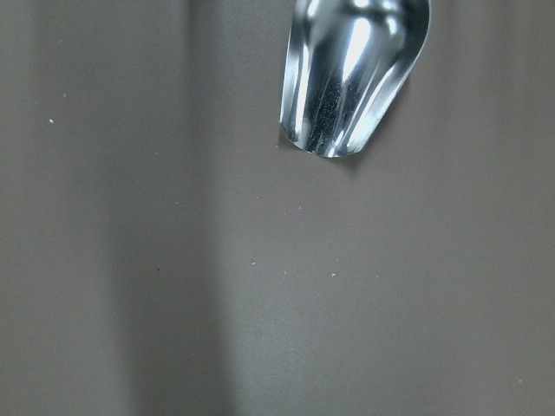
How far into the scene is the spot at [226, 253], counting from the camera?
334 mm
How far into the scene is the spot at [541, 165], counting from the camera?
332 mm
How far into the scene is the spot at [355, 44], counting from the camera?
298 mm
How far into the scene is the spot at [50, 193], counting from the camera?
327 mm
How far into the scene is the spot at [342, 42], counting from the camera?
298 mm
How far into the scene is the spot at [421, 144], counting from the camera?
329 mm
